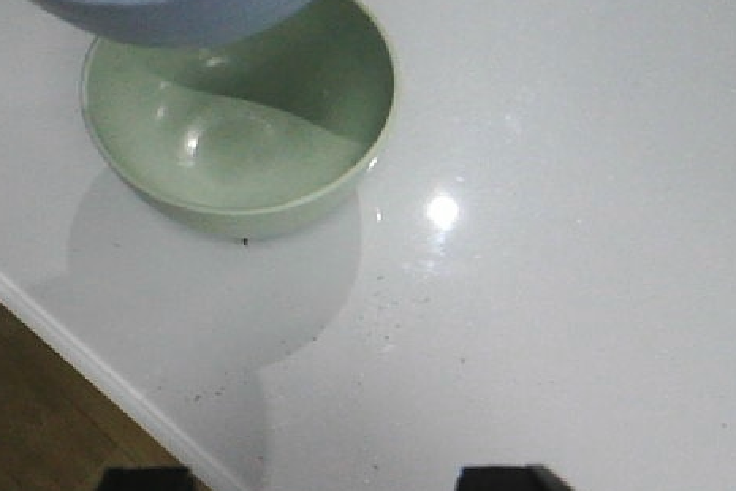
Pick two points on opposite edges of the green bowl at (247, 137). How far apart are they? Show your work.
Physical span ~ 12.0 cm
Edges: (104, 155), (392, 92)
Apparent span = sqrt((392 - 104)**2 + (155 - 92)**2) = 295 px
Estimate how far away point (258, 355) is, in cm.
33.9
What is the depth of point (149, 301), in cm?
34.9
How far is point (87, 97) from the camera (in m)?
0.32
